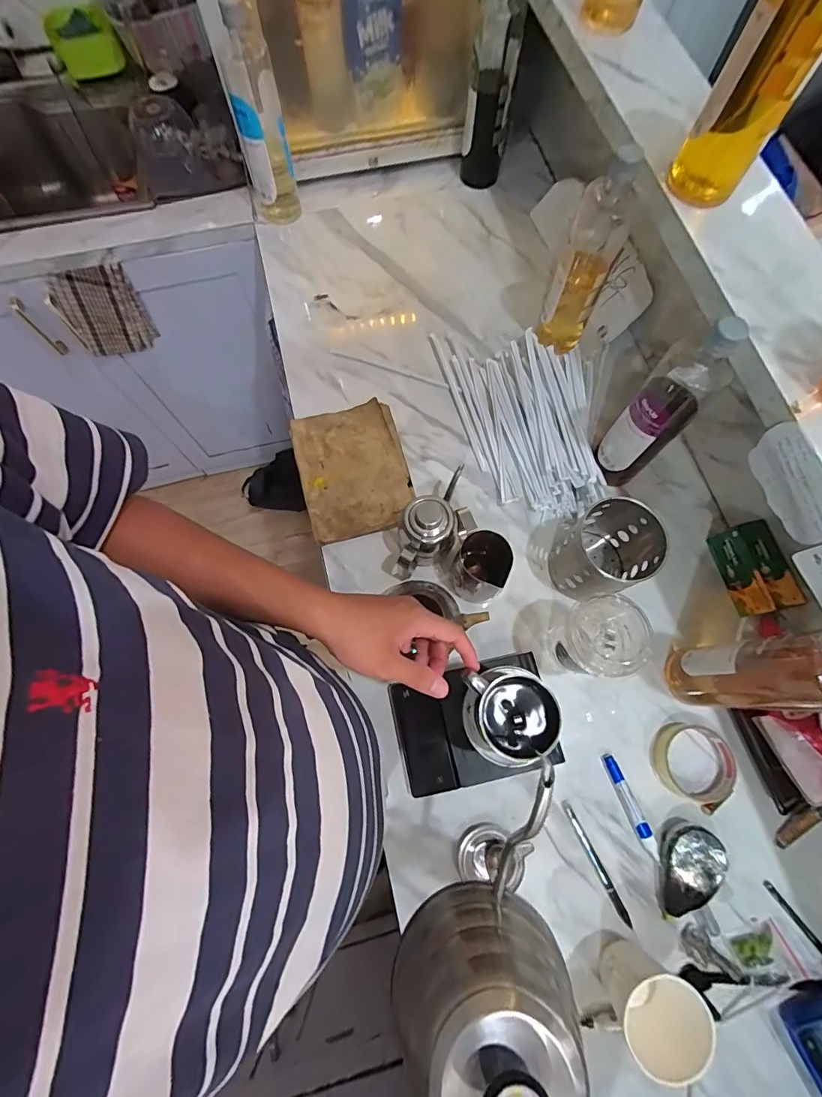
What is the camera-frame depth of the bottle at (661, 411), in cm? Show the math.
Edge pixels: (740, 318), (607, 483)
Actual size across the line of sight: about 25.3 cm
Size in pixels = sqrt((740 - 607)^2 + (483 - 318)^2) = 212 px
Focal length: about 450 px
Depth = focal length * actual size / size in pixels = 450 * 25.3 / 212 = 53.7 cm
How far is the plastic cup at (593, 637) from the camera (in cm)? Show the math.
Edge pixels: (546, 636), (652, 636)
Actual size across the line of sight: about 12.4 cm
Size in pixels = 652 - 546 = 106 px
Depth = focal length * actual size / size in pixels = 450 * 12.4 / 106 = 52.6 cm
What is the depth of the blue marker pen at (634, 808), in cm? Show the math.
Edge pixels: (603, 755), (659, 861)
Actual size across the line of sight: about 14.2 cm
Size in pixels = sqrt((659 - 603)^2 + (861 - 755)^2) = 120 px
Depth = focal length * actual size / size in pixels = 450 * 14.2 / 120 = 53.2 cm
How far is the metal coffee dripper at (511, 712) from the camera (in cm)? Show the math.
Edge pixels: (511, 667), (511, 769)
Actual size across the line of sight: about 9.8 cm
Size in pixels = 769 - 667 = 102 px
Depth = focal length * actual size / size in pixels = 450 * 9.8 / 102 = 43.2 cm
